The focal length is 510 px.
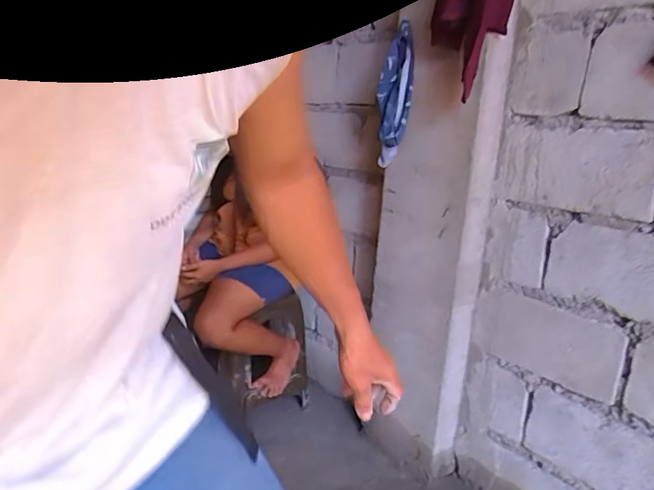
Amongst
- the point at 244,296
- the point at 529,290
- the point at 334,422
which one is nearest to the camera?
the point at 529,290

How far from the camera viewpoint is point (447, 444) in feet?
5.04

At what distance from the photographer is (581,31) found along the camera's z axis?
1168mm

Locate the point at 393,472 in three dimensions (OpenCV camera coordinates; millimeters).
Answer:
(211, 728, 1631)

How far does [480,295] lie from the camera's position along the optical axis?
1444 millimetres

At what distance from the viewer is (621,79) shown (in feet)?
3.63

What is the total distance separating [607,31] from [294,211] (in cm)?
97.2

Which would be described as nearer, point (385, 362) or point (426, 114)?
point (385, 362)

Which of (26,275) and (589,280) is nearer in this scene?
(26,275)

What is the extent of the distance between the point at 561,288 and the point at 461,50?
2.075 feet

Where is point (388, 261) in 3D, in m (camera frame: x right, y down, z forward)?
(0.185, 0.050, 1.544)

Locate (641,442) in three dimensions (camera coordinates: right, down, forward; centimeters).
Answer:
(72.9, 45.6, 118.3)

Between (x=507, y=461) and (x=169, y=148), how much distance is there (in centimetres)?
146.0

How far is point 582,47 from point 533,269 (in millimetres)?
542

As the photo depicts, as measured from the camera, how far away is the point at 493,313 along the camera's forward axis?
143.0cm

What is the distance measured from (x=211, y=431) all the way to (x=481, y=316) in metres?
1.08

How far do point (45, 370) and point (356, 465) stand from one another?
1.58 m

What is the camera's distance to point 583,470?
1.29m

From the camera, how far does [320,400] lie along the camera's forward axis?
1886 mm

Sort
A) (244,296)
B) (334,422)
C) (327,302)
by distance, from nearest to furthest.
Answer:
(327,302) < (244,296) < (334,422)

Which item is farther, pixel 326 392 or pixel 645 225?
pixel 326 392

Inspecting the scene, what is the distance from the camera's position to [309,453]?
5.801 ft

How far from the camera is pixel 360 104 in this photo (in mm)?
1791
